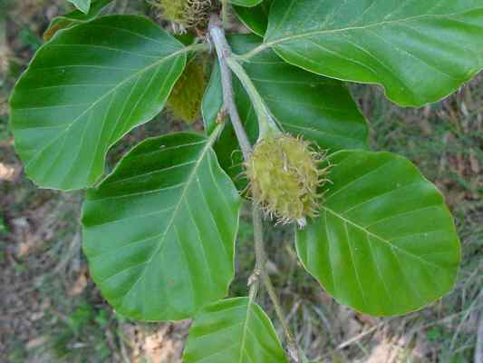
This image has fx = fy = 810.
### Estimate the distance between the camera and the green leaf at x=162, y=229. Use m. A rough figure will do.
about 0.22 m

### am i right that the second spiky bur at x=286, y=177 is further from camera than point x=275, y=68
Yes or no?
no

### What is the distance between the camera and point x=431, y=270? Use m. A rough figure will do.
about 0.20 m

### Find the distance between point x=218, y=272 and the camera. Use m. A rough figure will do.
about 0.22 m

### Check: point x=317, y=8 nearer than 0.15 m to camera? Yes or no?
no

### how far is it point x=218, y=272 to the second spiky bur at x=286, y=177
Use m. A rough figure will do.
about 0.04 m

